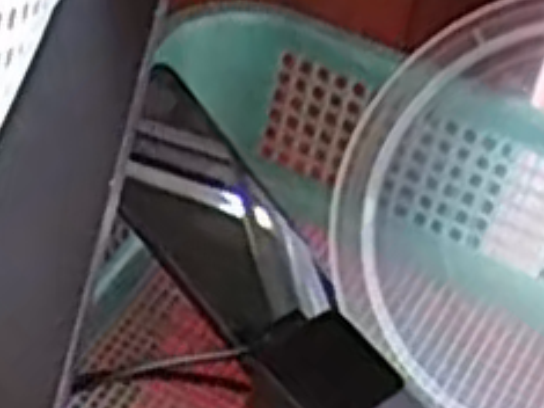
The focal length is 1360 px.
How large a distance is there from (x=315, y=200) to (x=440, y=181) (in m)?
0.072

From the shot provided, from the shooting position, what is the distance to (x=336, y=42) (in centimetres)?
75.1

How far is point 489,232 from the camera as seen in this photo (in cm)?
76.1

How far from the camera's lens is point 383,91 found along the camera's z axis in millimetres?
743

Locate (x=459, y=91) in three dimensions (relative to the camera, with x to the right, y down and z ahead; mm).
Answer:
(97, -58, 729)

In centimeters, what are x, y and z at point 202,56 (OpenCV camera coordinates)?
(-3.8, -8.0, 74.9)

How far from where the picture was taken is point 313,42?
752 mm

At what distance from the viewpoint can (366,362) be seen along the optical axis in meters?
0.664

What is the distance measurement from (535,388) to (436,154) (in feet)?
0.459

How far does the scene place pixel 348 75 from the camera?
0.754m

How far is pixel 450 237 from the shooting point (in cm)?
77.1

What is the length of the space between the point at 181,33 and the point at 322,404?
0.710 feet

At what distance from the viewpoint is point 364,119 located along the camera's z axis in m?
0.756

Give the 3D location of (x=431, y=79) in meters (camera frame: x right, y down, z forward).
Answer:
(0.083, -0.064, 0.725)

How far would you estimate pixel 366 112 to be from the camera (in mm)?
754
